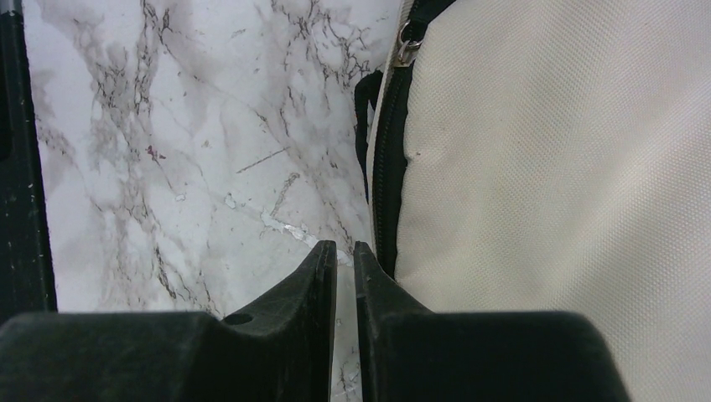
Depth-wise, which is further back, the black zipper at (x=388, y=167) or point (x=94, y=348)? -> the black zipper at (x=388, y=167)
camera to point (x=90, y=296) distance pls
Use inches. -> 7.9in
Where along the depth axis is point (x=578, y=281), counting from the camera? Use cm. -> 12.1cm
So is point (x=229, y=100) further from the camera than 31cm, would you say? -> nope
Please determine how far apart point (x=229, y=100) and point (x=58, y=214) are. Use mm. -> 123mm
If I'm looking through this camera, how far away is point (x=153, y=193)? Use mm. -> 206mm
